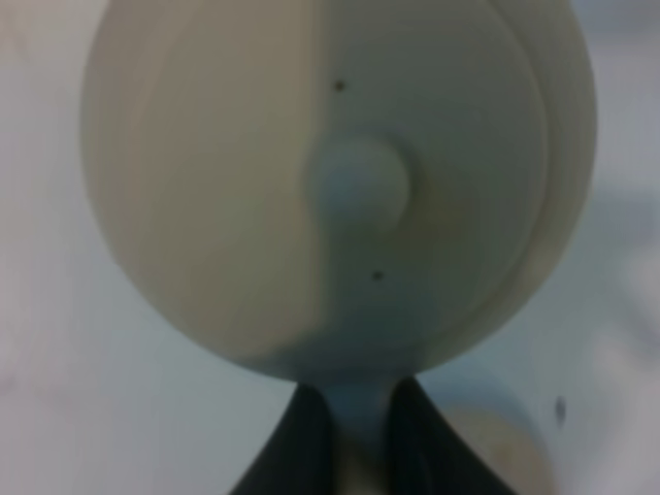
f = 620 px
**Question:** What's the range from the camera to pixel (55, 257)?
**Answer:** 0.208 m

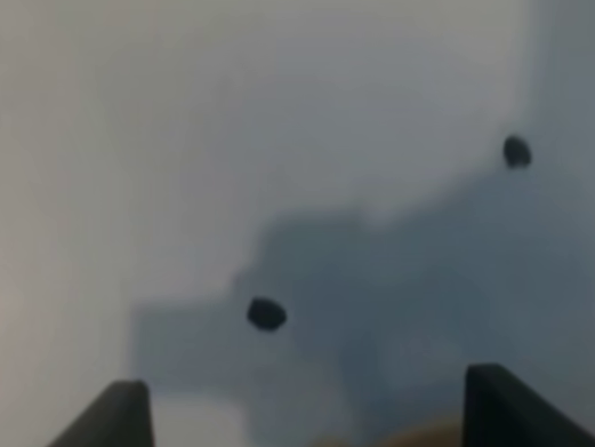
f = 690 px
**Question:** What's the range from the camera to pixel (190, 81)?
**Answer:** 0.163 m

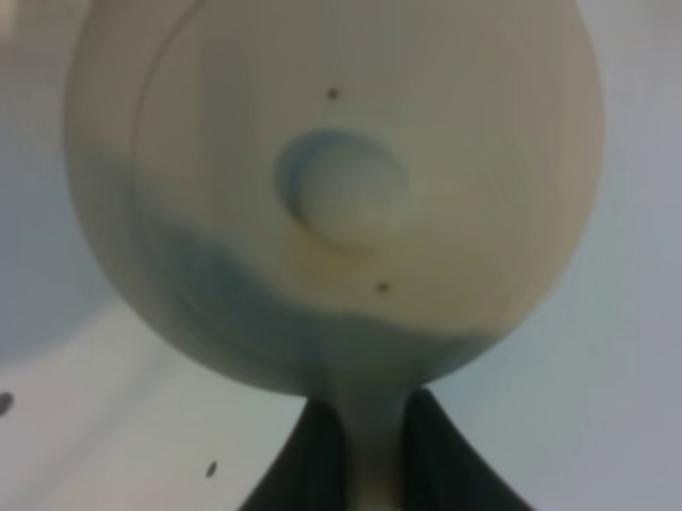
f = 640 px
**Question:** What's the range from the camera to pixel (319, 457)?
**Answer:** 0.092 m

